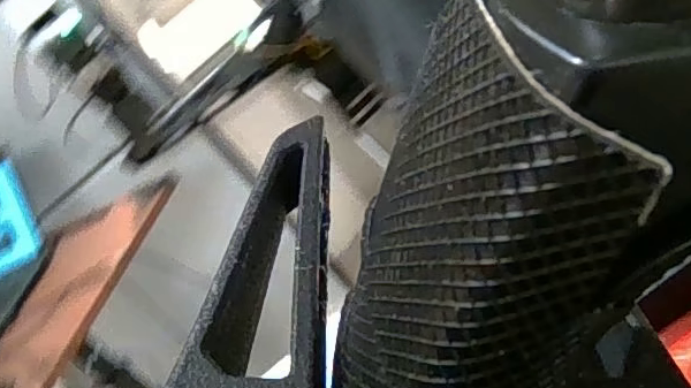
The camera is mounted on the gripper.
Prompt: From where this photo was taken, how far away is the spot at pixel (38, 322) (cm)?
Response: approximately 111.2 cm

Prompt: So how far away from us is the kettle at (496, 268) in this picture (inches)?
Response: approximately 2.3 in

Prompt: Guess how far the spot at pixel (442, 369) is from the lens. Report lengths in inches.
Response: approximately 2.5 in

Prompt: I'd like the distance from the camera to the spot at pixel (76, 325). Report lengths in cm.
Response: approximately 103.1 cm

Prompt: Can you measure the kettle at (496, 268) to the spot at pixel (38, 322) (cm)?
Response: approximately 116.9 cm

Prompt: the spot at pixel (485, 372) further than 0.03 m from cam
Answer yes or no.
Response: yes

